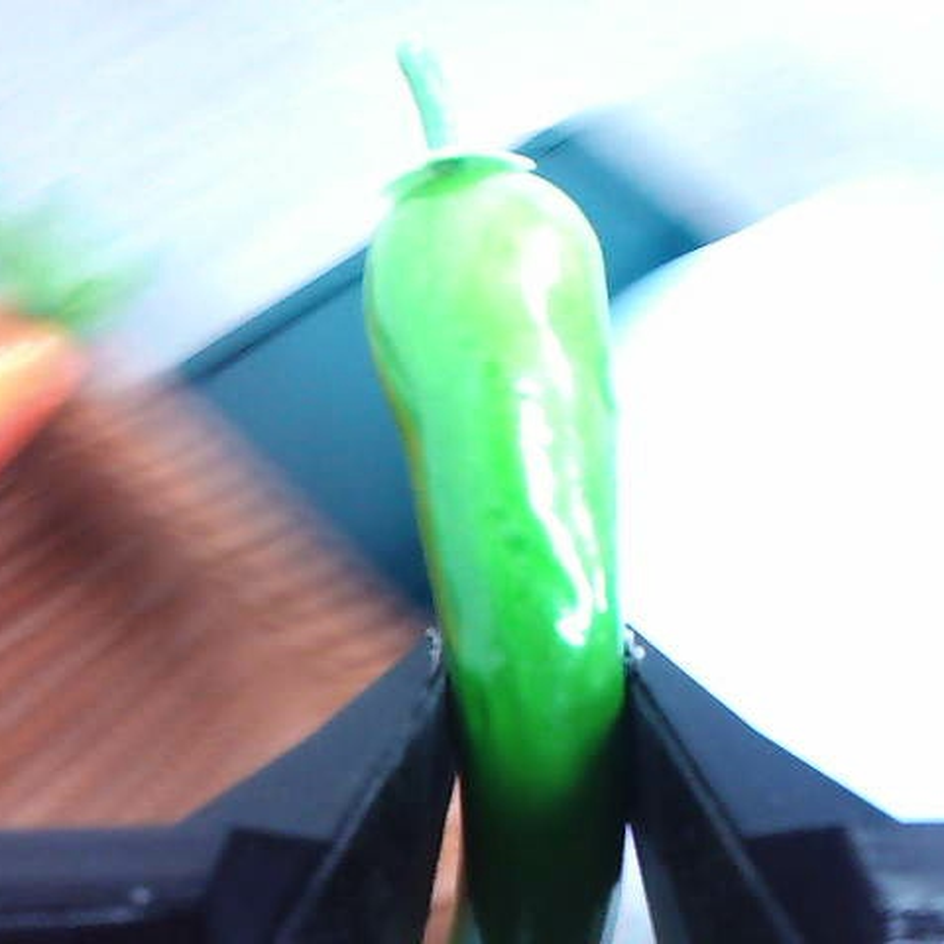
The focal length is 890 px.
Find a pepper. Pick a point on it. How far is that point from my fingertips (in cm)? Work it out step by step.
Where the fingertips would meet: at (543, 687), depth ≈ 12.3 cm
Pepper: at (498, 494), depth ≈ 9.8 cm
Forward = object depth − fingertip depth = 9.8 − 12.3 = -2.5 cm
Right of the fingertips ≈ -0.5 cm
Down from the fingertips ≈ -2.7 cm
Distance = √(forward² + right² + down²) = √((-2.5)² + (-0.5)² + (-2.7)²) = 3.7 cm
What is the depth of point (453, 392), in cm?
9.8
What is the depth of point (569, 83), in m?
0.472
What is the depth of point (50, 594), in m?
0.312
